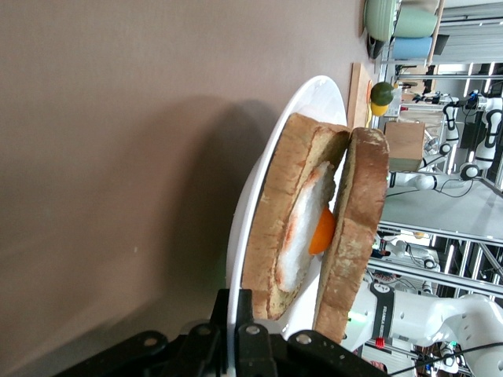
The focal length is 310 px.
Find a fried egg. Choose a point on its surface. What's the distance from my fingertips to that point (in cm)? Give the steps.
Where the fingertips would meet: at (234, 307), depth ≈ 16.4 cm
Fried egg: at (310, 228), depth ≈ 19.0 cm
Ahead = object depth − fingertip depth = 19.0 − 16.4 = 2.6 cm
Right of the fingertips ≈ 4.6 cm
Down from the fingertips ≈ -4.0 cm
Total distance = √(ahead² + right² + down²) = √(2.6² + 4.6² + (-4.0)²) = 6.6 cm
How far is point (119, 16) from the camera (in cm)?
11.1
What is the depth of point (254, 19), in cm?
20.7
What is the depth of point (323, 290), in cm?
18.0
